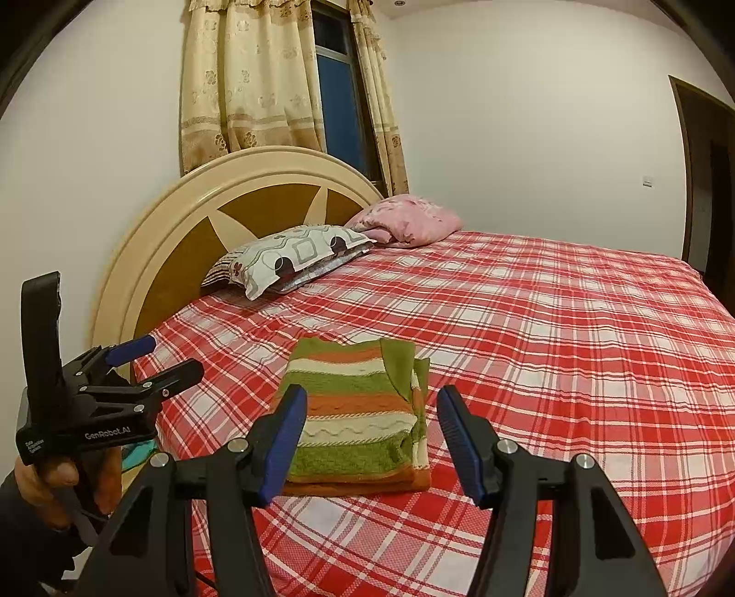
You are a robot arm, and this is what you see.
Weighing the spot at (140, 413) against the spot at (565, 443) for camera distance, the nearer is the spot at (140, 413).
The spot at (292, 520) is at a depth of 25.3 cm.
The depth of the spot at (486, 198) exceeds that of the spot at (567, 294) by 121.0 cm.
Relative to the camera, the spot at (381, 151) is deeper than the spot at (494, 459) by 156.8 cm.
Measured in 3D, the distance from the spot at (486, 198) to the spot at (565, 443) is 199.0 cm.
